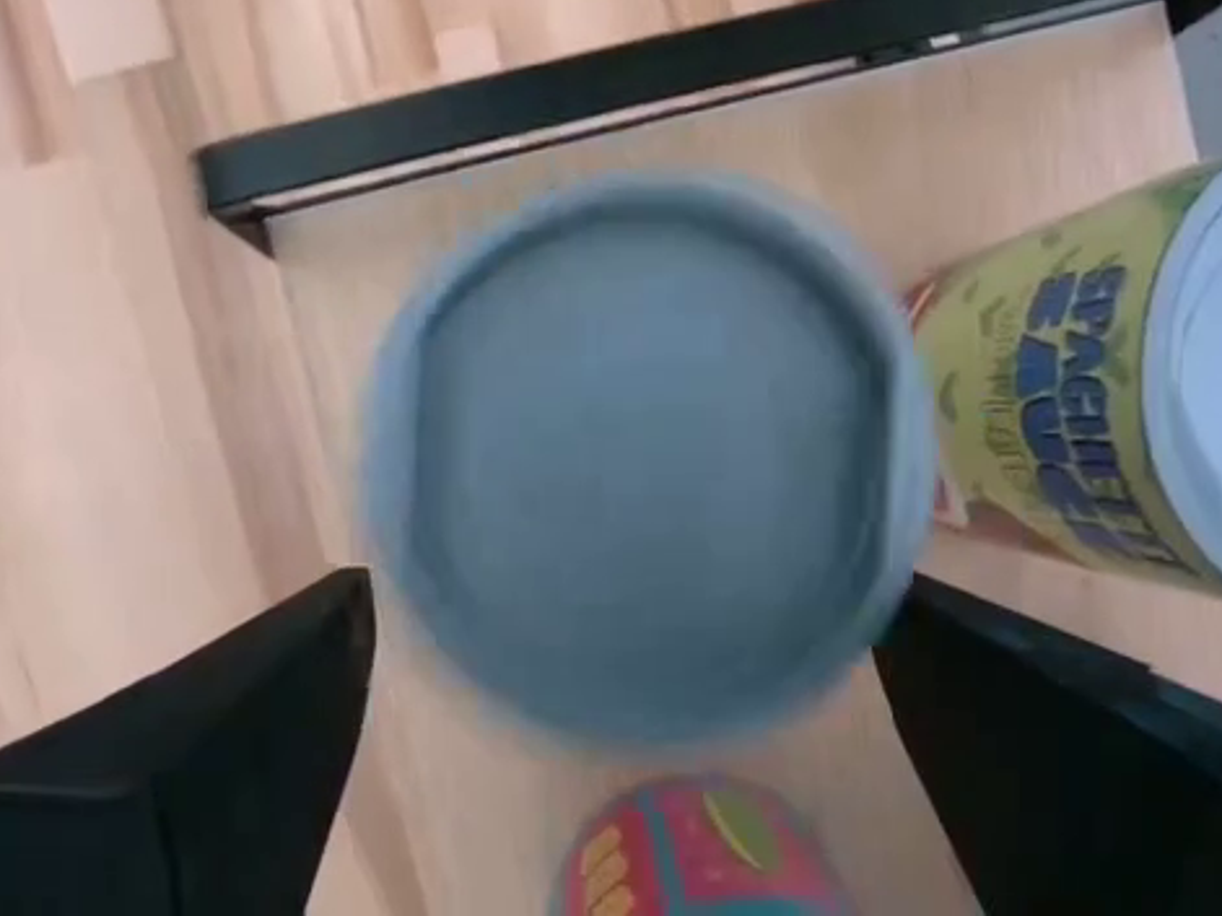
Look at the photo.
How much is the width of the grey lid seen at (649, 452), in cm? Approximately 6.7 centimeters.
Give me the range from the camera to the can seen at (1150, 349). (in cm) It's roughly 9.7 centimeters from the lens.
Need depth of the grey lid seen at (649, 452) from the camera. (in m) Somewhere near 0.103 meters.
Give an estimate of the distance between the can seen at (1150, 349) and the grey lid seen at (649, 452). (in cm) Just about 5.9 centimeters.
